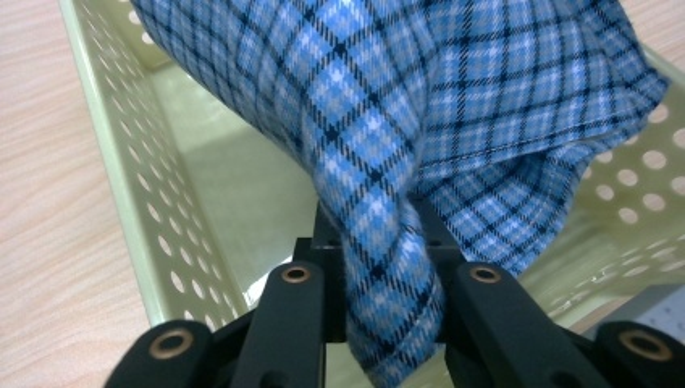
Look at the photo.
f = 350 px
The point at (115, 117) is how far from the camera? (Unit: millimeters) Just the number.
144

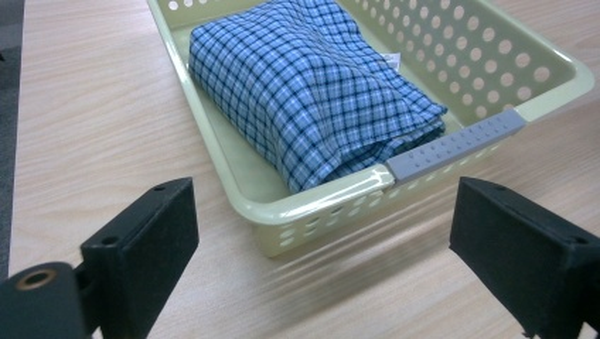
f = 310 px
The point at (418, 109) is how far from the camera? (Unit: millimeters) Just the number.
239

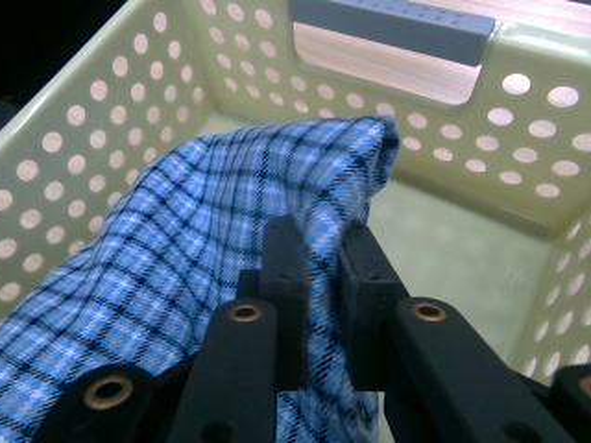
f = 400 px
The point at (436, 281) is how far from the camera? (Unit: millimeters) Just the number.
184

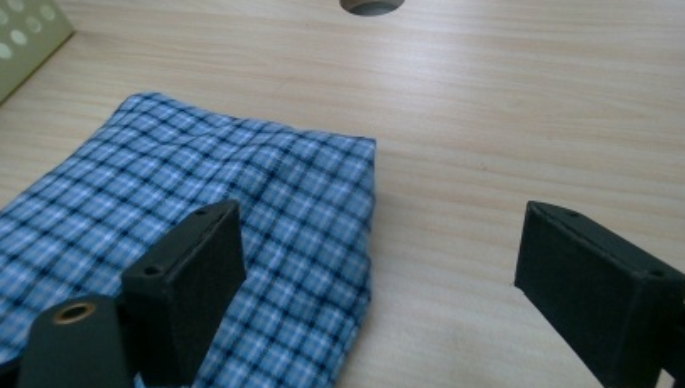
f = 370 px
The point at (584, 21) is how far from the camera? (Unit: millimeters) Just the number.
238

